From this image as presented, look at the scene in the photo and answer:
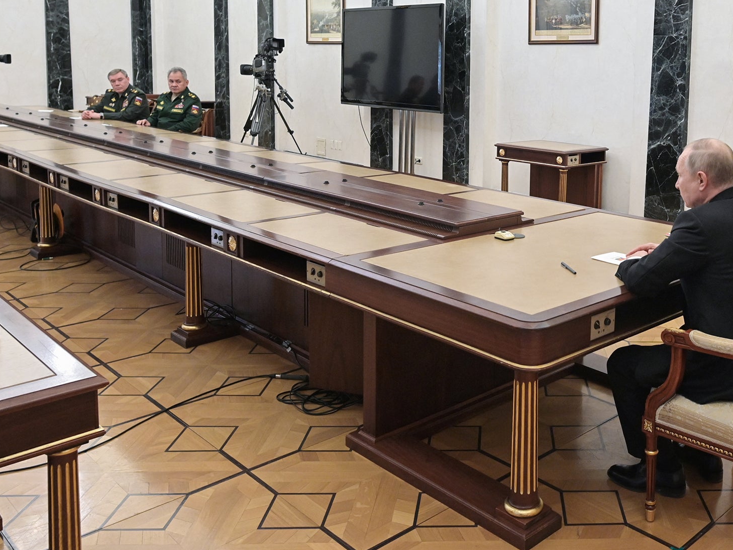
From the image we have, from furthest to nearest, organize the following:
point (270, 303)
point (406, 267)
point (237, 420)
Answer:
point (270, 303)
point (237, 420)
point (406, 267)

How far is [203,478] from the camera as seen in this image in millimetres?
2815

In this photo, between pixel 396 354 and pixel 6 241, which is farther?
pixel 6 241

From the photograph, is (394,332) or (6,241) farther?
(6,241)

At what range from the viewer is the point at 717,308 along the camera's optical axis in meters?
2.39

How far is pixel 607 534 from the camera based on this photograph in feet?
8.03

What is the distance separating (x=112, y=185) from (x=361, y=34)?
14.1 ft

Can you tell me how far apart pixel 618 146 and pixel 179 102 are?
3937 mm

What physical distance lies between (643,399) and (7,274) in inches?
169

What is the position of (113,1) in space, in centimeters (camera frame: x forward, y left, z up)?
(1105, 328, 355)

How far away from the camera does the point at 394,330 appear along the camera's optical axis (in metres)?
2.92

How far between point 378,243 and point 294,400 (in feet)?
2.77

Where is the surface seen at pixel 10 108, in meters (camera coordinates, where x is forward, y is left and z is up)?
(8.36, 3.47, 1.62)

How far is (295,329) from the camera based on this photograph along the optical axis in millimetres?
3828

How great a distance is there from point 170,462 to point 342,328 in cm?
80

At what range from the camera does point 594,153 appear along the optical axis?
6.14m

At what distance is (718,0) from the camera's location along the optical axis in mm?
5417

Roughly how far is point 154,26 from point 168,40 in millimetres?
273

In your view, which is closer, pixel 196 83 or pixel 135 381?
pixel 135 381

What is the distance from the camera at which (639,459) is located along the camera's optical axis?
2825 mm

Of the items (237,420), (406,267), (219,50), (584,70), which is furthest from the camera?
(219,50)

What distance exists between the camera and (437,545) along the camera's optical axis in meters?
2.40

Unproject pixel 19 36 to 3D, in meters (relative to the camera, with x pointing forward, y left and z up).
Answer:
(10.44, 4.22, 2.90)
